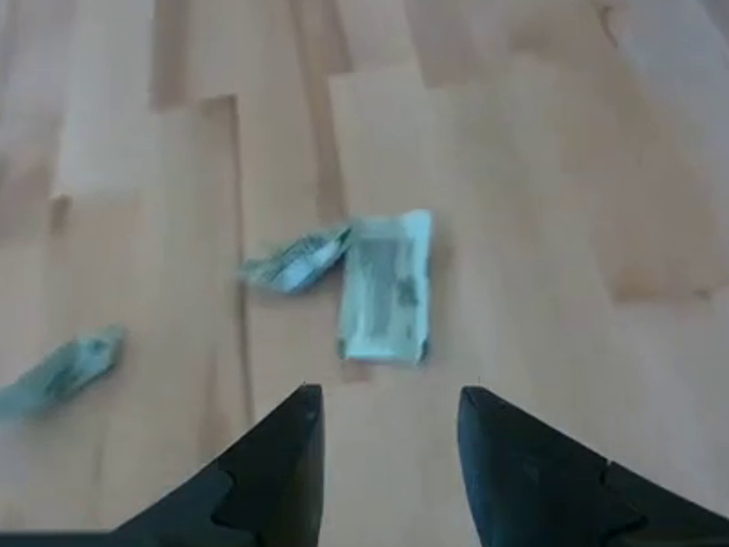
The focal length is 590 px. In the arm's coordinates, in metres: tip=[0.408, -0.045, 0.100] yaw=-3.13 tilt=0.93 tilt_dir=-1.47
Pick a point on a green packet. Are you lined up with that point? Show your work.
Green packet: at (82, 360)
Going straight down, the gripper lands at: (407, 522)
Gap right in the picture ≈ -0.111 m
Gap up in the picture ≈ 0.056 m
Picture right, in the arm's axes = (cos(yaw), sin(yaw)) = (cos(-3.13), sin(-3.13)) = (-1.000, -0.012)
Picture up, in the arm's axes = (-sin(yaw), cos(yaw)) = (0.012, -1.000)
Move = gap right × picture right + gap up × picture up = -0.111 × (-1.000, -0.012) + 0.056 × (0.012, -1.000) = (0.112, -0.055) m
New position = tip + move = (0.408, -0.045) + (0.112, -0.055) = (0.520, -0.100) m
Length of the move = √(0.112² + (-0.055)²) = 0.125 m
Lined up (within 0.02 m)? 0.125 ≥ 0.02, so no
